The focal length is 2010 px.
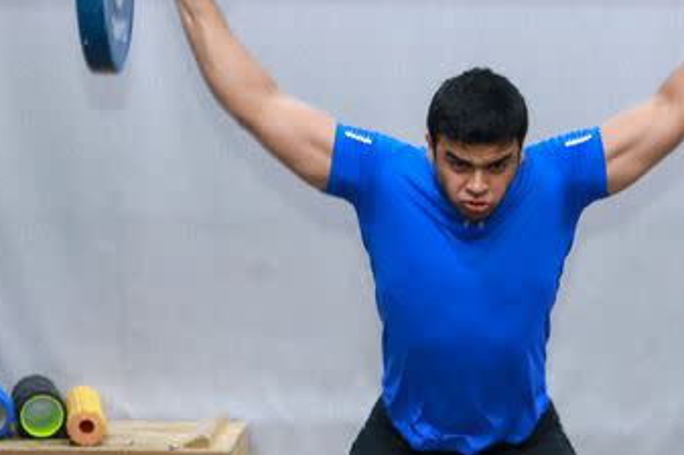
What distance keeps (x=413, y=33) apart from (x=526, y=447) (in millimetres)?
1430

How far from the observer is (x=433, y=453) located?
9.65 feet

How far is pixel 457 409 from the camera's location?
2.91 meters

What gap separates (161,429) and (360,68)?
847 millimetres

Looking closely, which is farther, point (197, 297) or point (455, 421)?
point (197, 297)

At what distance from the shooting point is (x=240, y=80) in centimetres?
298

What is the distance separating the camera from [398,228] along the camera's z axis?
9.61 ft

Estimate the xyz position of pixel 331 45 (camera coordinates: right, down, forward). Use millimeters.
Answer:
(-20, -374, 4176)

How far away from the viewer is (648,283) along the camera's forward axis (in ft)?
13.8

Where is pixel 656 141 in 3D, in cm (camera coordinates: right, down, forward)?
(47, -13, 298)

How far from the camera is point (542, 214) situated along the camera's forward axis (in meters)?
2.94

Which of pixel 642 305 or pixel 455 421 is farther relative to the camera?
pixel 642 305

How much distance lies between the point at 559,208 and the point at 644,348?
1.32 meters

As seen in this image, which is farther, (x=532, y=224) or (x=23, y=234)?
(x=23, y=234)

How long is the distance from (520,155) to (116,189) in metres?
1.50

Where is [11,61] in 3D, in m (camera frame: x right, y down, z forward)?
(-0.68, -0.34, 4.20)

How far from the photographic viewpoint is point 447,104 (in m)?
2.80

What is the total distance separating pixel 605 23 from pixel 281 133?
135 cm

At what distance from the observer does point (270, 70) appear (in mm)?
4187

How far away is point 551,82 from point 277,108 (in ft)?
4.23

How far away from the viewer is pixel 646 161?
299cm
